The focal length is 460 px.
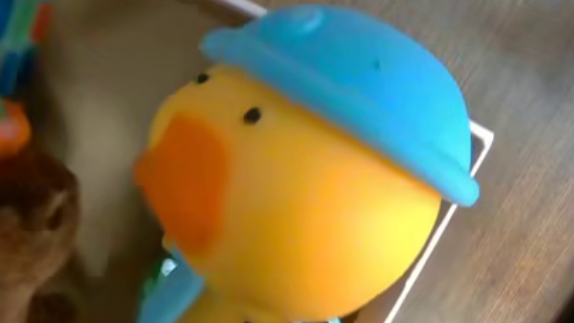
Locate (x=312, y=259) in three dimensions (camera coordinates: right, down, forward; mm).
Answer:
(4, 15, 71)

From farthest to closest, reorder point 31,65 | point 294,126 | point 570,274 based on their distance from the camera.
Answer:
point 570,274 > point 31,65 > point 294,126

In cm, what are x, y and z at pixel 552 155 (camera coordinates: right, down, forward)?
(14.1, -0.3, 24.3)

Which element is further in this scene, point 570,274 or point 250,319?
point 570,274

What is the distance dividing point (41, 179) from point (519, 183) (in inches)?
8.87

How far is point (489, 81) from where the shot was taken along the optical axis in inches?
8.77

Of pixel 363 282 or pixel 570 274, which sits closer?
pixel 363 282

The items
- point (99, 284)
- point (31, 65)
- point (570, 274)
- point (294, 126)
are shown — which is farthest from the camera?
point (570, 274)

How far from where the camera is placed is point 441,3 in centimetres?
20.6

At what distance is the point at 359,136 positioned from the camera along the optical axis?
69mm

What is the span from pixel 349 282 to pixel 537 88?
202 mm

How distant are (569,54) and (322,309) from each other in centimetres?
21.8

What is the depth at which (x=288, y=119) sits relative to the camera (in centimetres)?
7.1

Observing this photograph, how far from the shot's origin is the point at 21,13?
0.14 meters

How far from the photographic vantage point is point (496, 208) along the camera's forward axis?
0.808 ft

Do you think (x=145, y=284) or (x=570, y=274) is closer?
(x=145, y=284)

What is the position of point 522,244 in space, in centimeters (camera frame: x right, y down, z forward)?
(13.3, 4.7, 25.7)

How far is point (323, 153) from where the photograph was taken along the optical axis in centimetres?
7.0

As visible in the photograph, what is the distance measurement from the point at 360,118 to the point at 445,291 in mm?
218

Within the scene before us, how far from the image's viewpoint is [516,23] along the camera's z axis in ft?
0.71

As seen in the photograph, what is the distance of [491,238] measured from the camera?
0.824ft

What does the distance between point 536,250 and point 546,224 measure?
16 millimetres

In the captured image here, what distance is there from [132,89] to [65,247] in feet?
0.22
